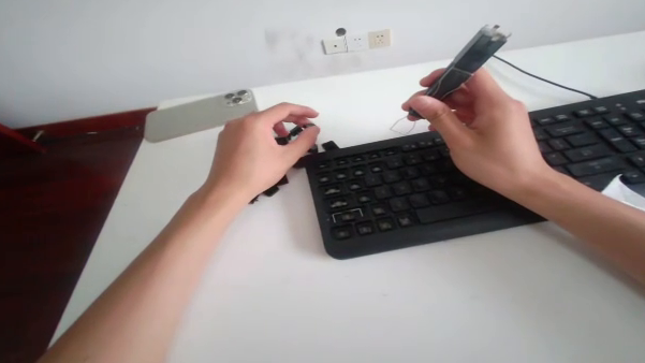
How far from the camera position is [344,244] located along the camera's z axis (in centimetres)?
31.5

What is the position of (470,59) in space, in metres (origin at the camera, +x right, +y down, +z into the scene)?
(0.109, -0.119, 0.225)

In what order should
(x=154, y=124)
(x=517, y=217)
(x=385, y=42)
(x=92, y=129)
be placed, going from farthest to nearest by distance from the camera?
(x=92, y=129)
(x=385, y=42)
(x=154, y=124)
(x=517, y=217)

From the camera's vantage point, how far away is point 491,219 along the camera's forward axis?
1.003 ft

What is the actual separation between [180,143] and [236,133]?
182mm

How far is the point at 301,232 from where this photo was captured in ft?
1.102

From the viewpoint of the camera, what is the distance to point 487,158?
0.247m

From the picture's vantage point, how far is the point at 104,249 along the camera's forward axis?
1.230 ft

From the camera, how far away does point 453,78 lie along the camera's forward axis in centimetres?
24.1

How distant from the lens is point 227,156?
12.15 inches

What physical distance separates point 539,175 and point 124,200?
0.431 meters

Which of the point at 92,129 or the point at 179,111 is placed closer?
the point at 179,111

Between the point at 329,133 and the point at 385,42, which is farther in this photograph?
the point at 385,42

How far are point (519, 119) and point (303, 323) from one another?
26.6cm

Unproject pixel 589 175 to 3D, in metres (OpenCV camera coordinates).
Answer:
(0.247, -0.009, 0.304)

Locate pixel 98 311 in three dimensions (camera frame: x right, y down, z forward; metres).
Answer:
(-0.161, 0.119, 0.269)

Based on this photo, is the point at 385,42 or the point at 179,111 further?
the point at 385,42

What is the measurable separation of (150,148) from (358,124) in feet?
0.940

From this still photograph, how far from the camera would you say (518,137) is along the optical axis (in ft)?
0.794

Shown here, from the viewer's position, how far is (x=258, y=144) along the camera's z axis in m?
0.305

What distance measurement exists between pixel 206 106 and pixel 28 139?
183.6 centimetres

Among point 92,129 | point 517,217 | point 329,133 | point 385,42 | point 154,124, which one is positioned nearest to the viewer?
point 517,217

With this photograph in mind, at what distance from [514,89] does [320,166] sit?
0.273m
